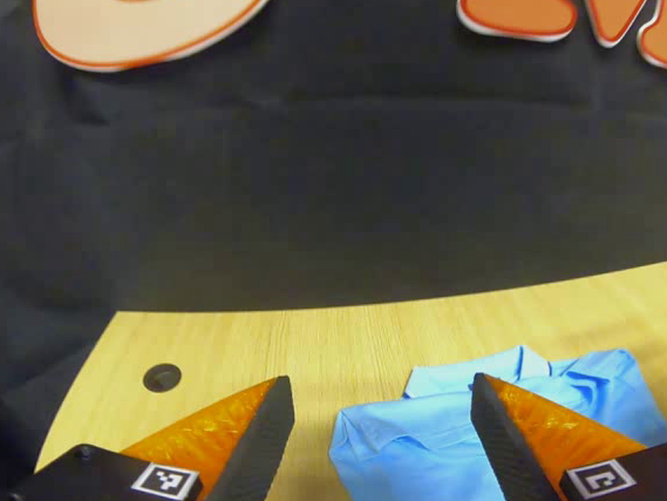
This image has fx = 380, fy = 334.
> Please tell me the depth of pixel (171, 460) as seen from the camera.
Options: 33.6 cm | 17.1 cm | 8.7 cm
8.7 cm
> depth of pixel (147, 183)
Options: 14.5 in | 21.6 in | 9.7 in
14.5 in
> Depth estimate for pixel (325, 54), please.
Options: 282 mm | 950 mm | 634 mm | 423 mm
282 mm
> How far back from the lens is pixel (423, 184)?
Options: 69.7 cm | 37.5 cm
37.5 cm
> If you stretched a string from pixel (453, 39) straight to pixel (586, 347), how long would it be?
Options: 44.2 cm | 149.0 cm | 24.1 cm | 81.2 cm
44.2 cm
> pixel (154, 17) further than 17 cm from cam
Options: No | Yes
Yes
